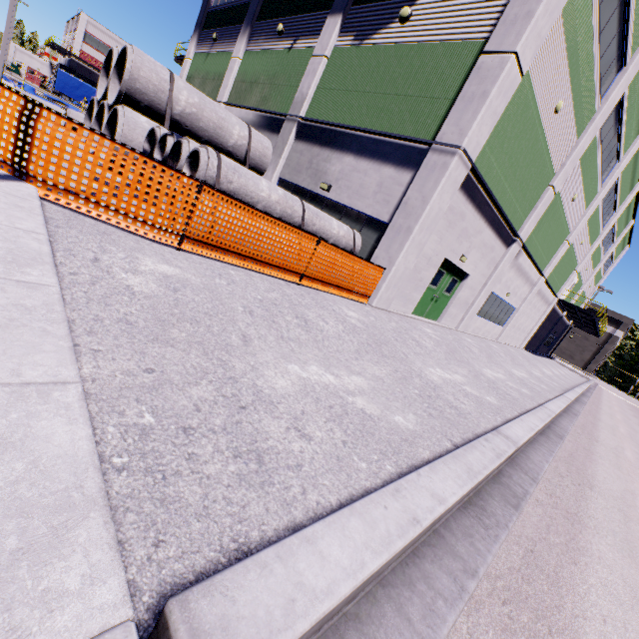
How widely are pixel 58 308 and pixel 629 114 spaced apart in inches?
960

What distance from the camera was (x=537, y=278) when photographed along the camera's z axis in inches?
819

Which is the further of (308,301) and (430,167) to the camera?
(430,167)

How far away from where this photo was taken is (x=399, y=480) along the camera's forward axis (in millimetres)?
2371

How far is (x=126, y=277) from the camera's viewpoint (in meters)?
4.02

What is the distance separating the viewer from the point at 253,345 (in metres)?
4.32

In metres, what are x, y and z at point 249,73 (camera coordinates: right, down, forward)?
(-3.87, -13.54, 17.58)

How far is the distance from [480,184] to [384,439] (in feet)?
33.3

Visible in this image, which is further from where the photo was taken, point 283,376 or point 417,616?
point 283,376

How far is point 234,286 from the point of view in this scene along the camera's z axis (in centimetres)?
542

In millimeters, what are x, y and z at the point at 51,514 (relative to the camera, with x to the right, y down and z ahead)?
(-1012, 737, 1206)

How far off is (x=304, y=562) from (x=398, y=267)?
9266 millimetres

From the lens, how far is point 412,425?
451cm

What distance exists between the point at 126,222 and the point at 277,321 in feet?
9.68

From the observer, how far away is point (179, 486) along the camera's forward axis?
206cm

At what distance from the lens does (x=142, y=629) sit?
4.57 feet

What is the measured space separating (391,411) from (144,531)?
350cm

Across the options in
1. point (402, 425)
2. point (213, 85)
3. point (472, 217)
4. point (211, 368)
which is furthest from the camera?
point (213, 85)

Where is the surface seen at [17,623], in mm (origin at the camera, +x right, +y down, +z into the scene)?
(-881, 887, 932)

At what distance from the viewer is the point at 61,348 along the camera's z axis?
6.56ft

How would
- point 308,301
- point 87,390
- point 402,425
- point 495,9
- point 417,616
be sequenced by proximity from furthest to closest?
1. point 495,9
2. point 308,301
3. point 402,425
4. point 87,390
5. point 417,616

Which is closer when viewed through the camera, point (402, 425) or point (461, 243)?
point (402, 425)

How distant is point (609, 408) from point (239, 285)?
73.9 ft
